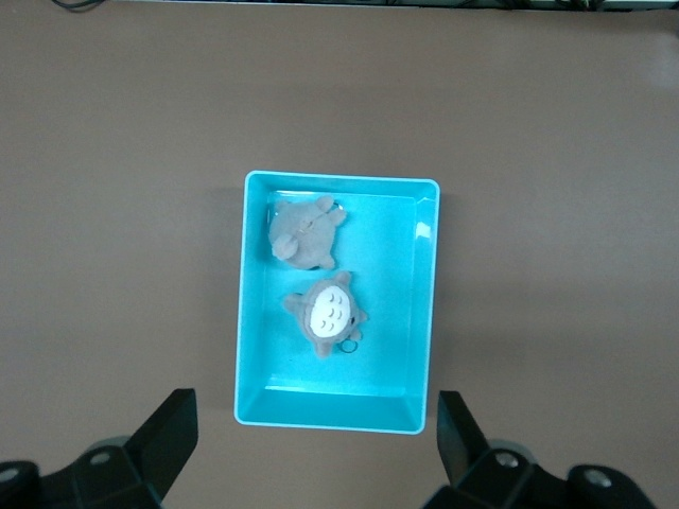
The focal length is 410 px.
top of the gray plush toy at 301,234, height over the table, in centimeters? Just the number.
7.4
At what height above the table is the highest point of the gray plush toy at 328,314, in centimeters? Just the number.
6.7
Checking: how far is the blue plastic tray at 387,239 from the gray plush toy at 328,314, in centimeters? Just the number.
15.0
